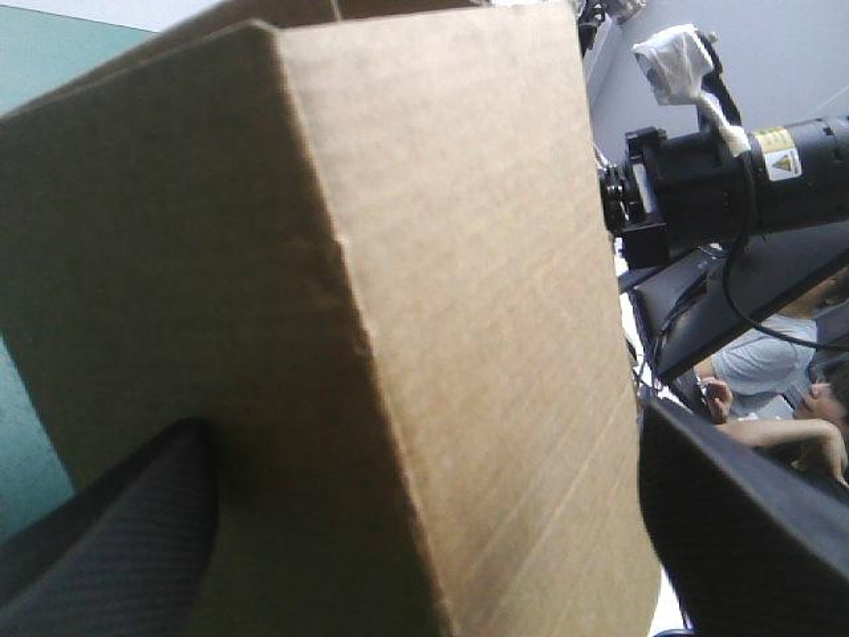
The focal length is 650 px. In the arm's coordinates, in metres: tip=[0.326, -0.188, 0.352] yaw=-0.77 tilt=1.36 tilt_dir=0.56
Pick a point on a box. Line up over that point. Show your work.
Box: pixel (323, 239)
Going straight down, the gripper lands at: (427, 458)
Error right in the image ≈ -0.045 m
Error up in the image ≈ 0.001 m
Image right, in the arm's axes = (cos(yaw), sin(yaw)) = (cos(-0.77), sin(-0.77)) = (0.718, -0.696)
Image up, in the arm's axes = (-sin(yaw), cos(yaw)) = (0.696, 0.718)
Move = error right × image right + error up × image up = -0.045 × (0.718, -0.696) + 0.001 × (0.696, 0.718) = (-0.032, 0.032) m
Goal = tip + move = (0.326, -0.188) + (-0.032, 0.032) = (0.294, -0.156) m
Distance to move = √((-0.032)² + 0.032²) = 0.045 m
Lined up before the move (within 0.02 m)? 0.045 ≥ 0.02, so no
